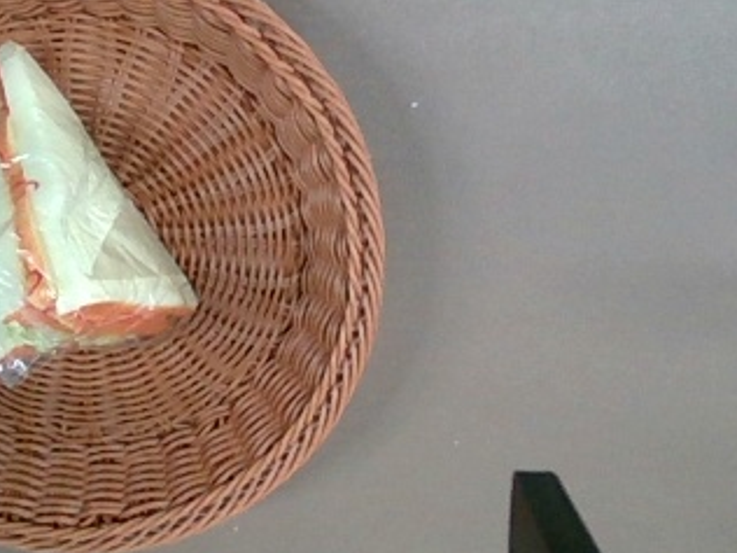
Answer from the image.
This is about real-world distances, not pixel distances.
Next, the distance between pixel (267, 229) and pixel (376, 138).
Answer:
2.8 in.
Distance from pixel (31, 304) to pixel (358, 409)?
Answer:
7.9 in.
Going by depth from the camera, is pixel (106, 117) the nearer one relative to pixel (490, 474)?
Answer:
Yes.
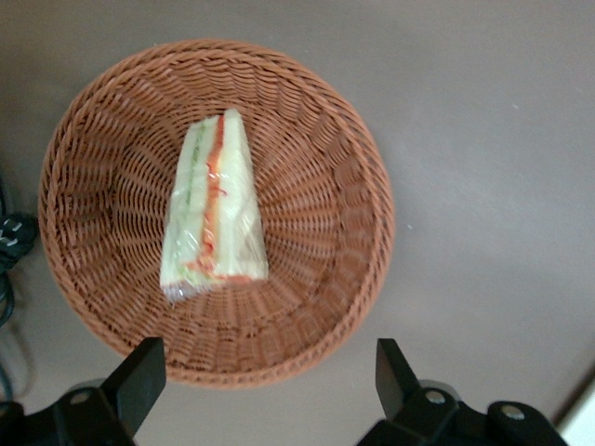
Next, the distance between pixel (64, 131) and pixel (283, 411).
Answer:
13.4 in.
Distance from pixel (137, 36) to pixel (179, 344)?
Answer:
11.1 in.
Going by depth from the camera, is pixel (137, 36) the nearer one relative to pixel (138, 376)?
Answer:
No.
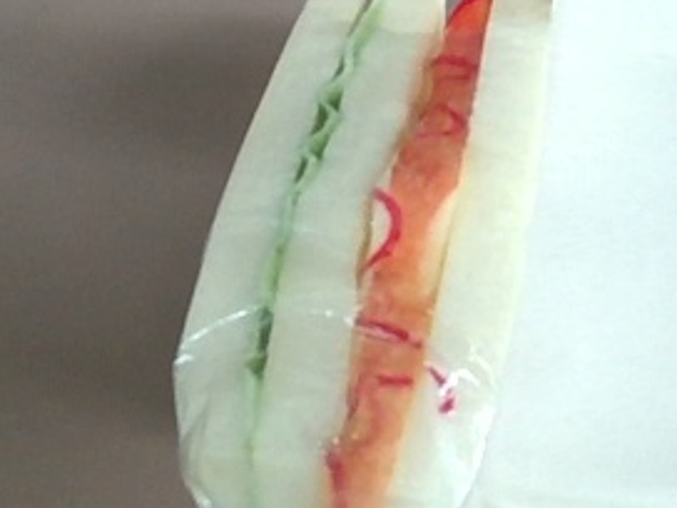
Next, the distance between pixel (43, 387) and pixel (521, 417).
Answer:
7.1 in.
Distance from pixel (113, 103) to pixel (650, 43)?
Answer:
7.3 in.
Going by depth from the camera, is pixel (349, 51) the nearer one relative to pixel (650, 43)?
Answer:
Yes.
